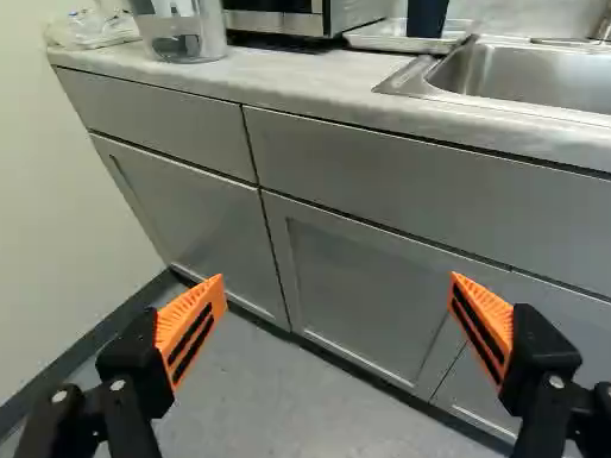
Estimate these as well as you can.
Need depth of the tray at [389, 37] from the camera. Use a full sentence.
Along the camera's viewing axis, the tray at [389, 37] is 50.4 cm out.

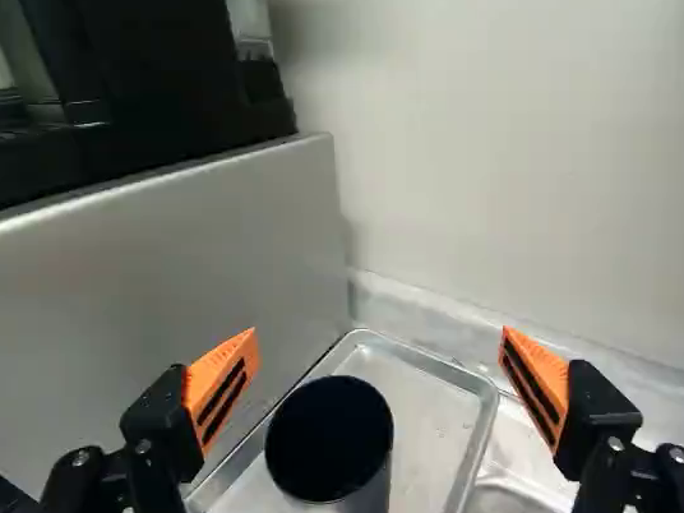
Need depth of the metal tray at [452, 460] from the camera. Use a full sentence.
Along the camera's viewing axis, the metal tray at [452, 460] is 32.3 cm out.

